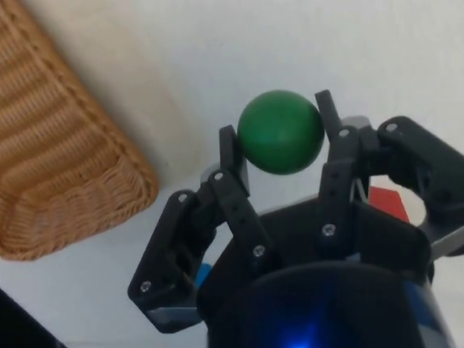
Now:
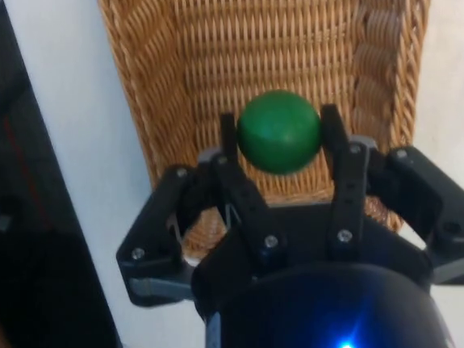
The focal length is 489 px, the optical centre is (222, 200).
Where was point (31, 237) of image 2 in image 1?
hidden
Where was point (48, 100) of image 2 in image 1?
out of view
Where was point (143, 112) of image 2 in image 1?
out of view
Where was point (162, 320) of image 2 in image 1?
[84, 321]
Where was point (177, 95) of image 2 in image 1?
out of view
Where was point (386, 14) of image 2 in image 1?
[21, 26]
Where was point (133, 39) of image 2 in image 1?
out of view
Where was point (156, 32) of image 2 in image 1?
out of view
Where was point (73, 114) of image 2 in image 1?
out of view
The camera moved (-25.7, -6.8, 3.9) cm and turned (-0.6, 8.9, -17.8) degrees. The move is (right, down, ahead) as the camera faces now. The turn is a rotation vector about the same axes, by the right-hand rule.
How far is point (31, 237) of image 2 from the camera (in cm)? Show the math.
In image 1: hidden, so can't triangulate
Estimated depth ≈ 167.3 cm
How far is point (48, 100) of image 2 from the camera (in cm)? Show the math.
In image 1: out of view, so can't triangulate
Estimated depth ≈ 41.6 cm
